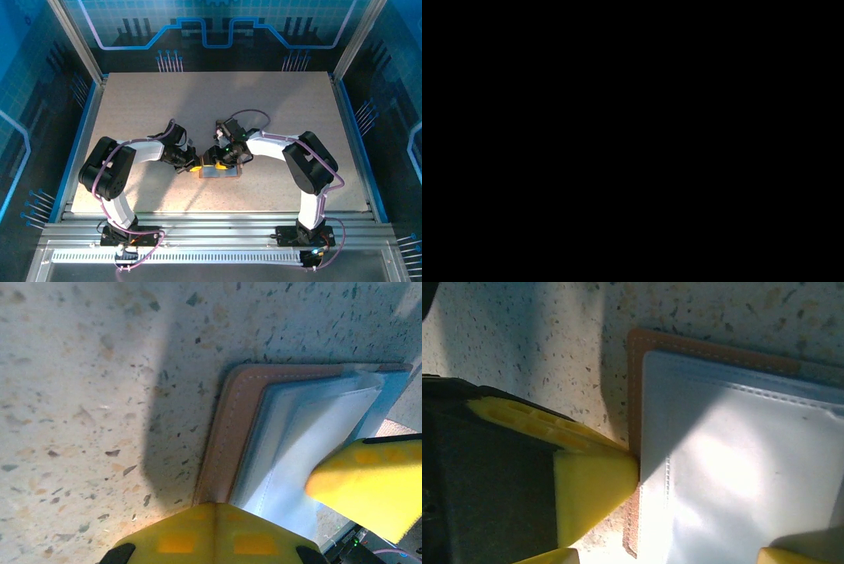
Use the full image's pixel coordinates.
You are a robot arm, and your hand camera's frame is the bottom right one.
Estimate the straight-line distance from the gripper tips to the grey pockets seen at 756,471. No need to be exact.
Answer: About 4 centimeters.
